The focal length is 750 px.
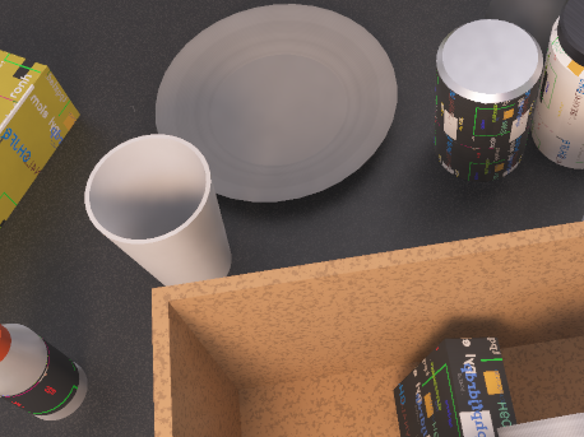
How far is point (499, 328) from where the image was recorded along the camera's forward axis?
488 millimetres

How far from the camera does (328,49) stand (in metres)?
0.68

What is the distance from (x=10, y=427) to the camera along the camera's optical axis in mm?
561

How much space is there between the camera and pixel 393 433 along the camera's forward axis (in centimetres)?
51.0

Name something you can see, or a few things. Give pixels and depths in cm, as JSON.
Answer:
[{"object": "plate", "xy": [279, 100], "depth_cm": 66.4}, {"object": "cup", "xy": [157, 204], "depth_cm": 57.8}]

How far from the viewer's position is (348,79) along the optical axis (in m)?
0.66

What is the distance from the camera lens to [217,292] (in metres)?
0.40

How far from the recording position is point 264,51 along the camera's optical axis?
69.0cm

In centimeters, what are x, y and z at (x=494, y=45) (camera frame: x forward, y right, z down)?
(52.5, 14.1, -12.1)

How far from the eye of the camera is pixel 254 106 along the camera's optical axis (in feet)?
2.18

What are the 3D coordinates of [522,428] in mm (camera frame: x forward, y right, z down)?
(361, 115, 105)
